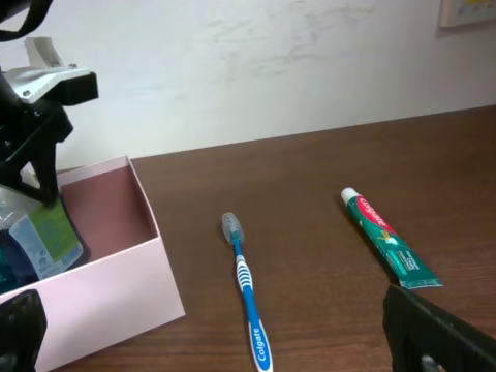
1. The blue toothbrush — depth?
365 mm
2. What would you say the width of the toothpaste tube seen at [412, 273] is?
24 mm
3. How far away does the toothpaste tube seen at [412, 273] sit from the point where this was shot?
284 mm
